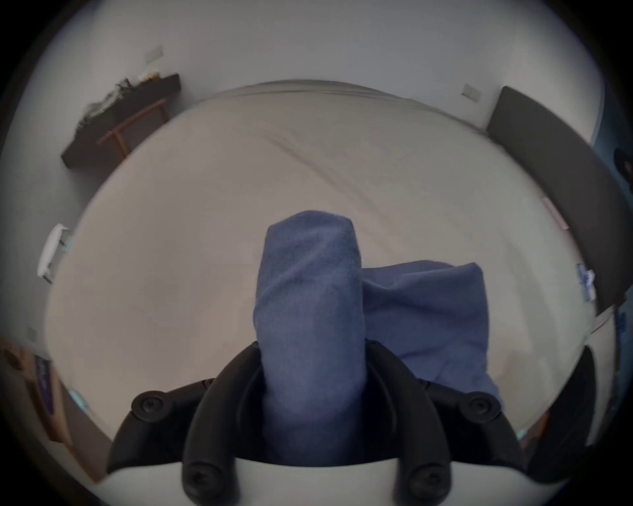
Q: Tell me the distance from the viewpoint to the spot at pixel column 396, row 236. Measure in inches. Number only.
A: 8.3
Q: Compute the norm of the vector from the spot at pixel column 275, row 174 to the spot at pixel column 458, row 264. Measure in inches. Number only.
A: 11.2
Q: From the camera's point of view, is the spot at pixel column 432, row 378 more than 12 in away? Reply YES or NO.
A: NO
